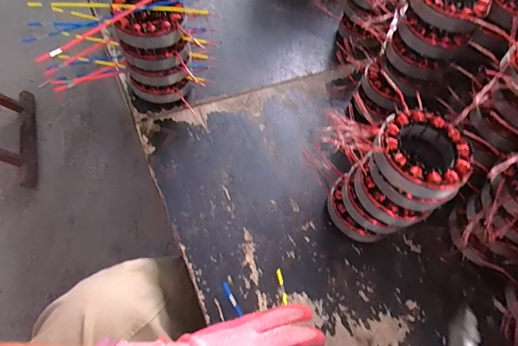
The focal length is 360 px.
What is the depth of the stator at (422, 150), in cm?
34.5
